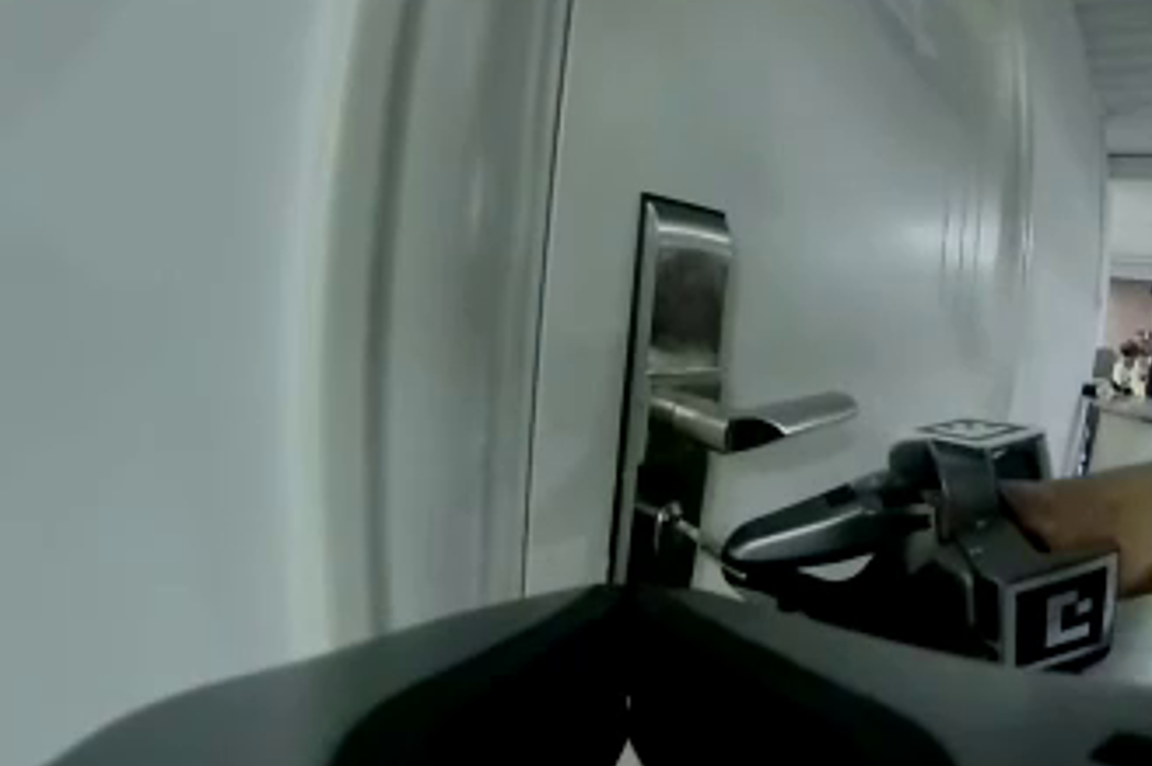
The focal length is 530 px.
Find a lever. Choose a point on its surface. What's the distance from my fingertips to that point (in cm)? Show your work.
Where the fingertips would meet: at (647, 574), depth: about 11.0 cm
Lever: at (723, 428), depth: about 28.3 cm
Ahead = object depth - fingertip depth = 28.3 - 11.0 = 17.3 cm
Right of the fingertips: about 5.3 cm
Down from the fingertips: about 0.0 cm
Total distance = sqrt(ahead^2 + right^2 + down^2) = sqrt(17.3^2 + 5.3^2 + 0.0^2) = 18.1 cm
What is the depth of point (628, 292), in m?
0.299
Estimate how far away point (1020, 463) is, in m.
0.249
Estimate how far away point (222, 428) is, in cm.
17.7
